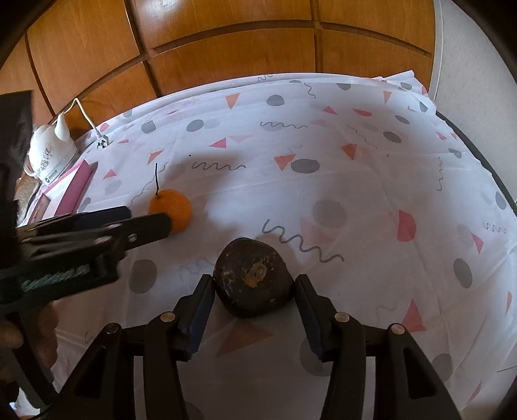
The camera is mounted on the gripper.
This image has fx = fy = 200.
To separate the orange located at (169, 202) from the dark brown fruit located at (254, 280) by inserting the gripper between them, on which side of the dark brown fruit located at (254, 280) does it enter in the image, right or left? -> Left.
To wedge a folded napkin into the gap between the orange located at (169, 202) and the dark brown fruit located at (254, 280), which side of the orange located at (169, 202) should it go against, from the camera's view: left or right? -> Right.
